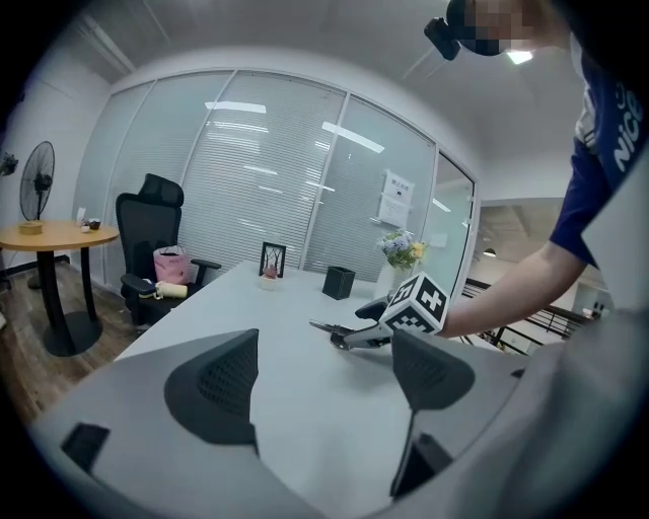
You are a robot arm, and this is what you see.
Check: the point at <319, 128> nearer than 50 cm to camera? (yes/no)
no

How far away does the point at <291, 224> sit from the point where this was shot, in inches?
42.9 in

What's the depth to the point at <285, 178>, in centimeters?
102.7 cm

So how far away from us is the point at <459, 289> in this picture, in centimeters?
168.7 cm

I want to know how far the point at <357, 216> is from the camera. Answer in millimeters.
1209 mm

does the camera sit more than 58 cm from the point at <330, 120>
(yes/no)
yes

